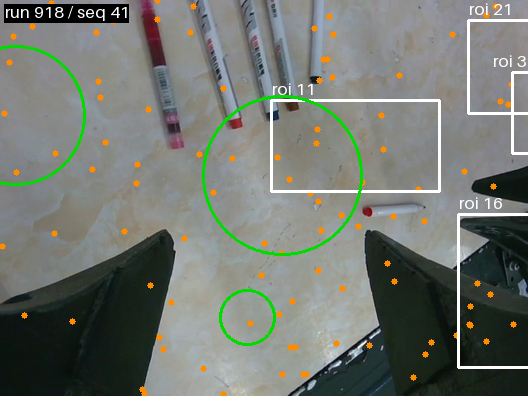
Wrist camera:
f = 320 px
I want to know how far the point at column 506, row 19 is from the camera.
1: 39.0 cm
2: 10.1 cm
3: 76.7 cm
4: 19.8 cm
1
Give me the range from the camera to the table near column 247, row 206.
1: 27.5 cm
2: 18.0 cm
1
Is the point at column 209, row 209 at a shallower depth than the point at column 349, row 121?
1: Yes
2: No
1
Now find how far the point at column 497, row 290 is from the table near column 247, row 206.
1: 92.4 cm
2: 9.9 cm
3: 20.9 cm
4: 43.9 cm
3
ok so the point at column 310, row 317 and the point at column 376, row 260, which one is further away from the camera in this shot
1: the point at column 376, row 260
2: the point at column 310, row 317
2
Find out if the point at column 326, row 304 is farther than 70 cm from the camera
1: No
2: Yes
1
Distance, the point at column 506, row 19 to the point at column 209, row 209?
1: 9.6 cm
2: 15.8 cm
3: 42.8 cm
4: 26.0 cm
3
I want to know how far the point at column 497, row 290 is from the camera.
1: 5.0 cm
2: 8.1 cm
2
